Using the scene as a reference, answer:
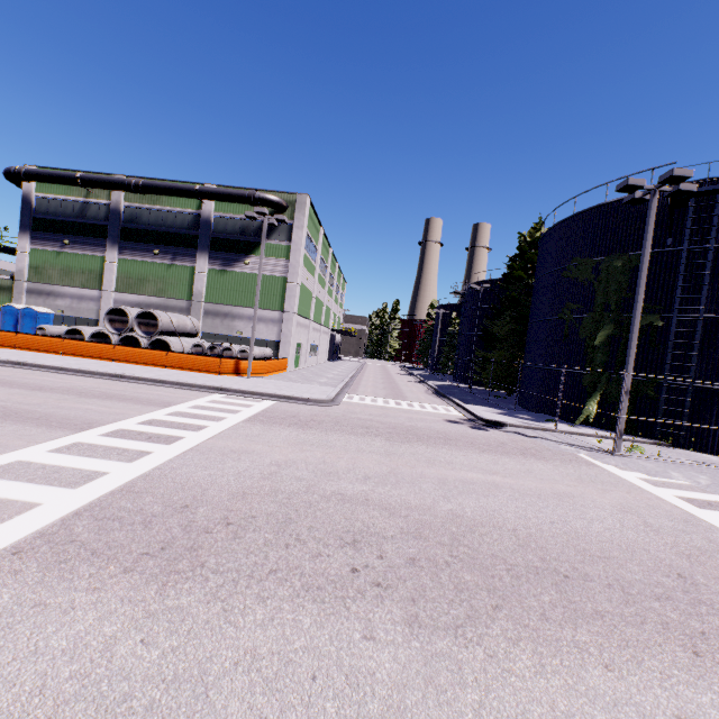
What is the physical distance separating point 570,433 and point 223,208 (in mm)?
30458

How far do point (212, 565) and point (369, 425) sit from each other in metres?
9.70

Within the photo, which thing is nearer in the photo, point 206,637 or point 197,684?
point 197,684

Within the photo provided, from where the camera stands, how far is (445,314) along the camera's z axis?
208 feet

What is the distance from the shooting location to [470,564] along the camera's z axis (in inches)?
208

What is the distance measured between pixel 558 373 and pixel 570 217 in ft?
31.0

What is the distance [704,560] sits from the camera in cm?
628

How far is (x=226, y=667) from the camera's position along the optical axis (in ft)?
10.5

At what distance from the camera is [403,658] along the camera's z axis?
3.51 metres

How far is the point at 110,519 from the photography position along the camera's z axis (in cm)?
532

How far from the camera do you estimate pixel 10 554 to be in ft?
14.2

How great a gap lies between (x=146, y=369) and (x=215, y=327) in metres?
11.0

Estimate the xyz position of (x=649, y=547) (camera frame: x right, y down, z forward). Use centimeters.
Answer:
(525, 340, 650)

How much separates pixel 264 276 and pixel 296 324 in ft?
15.7

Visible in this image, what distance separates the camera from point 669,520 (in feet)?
25.9

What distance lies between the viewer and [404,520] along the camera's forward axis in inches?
252

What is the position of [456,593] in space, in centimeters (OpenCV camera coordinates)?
(124, 299, 458)

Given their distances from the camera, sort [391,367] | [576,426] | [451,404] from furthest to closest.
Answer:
[391,367] > [451,404] > [576,426]

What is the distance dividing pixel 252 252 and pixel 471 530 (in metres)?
29.5

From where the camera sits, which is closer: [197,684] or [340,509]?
[197,684]

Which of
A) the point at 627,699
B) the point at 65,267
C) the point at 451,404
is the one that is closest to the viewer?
the point at 627,699

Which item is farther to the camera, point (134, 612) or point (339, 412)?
point (339, 412)

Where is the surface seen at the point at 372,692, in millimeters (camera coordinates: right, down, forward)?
(112, 2899, 3129)
